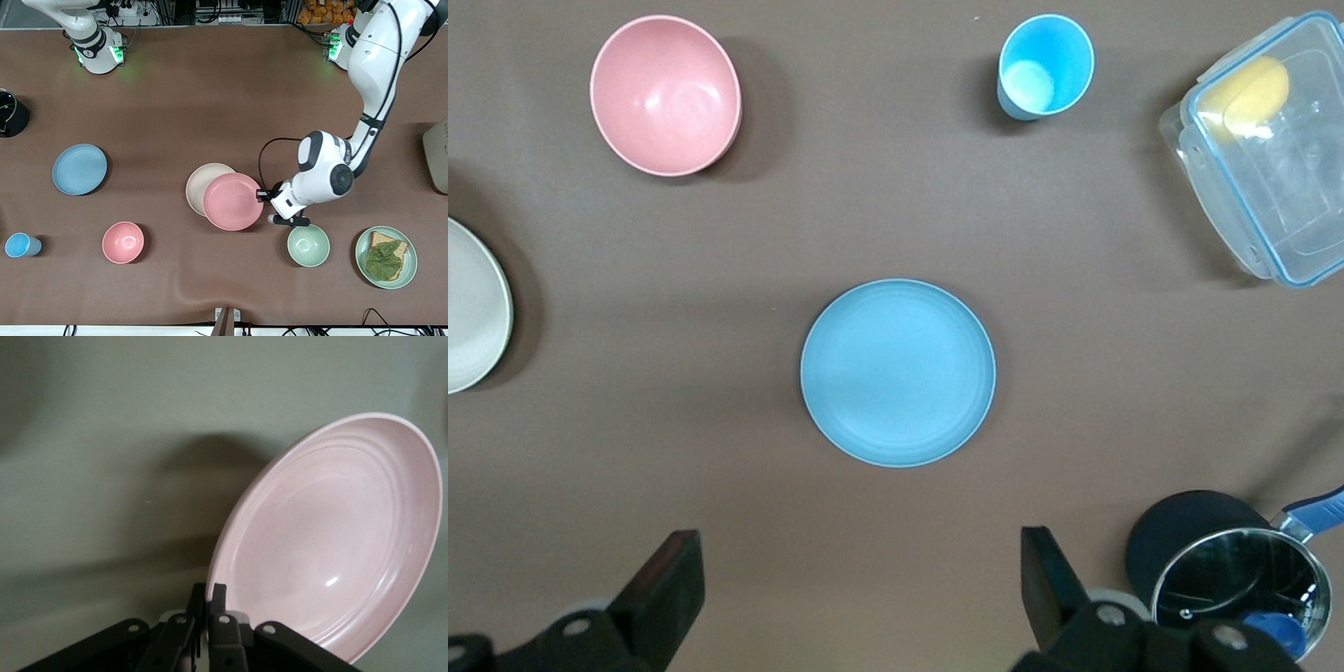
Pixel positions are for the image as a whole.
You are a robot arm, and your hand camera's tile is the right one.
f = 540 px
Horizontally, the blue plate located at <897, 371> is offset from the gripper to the right.
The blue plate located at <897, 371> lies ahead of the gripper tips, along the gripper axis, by 40.6 cm.
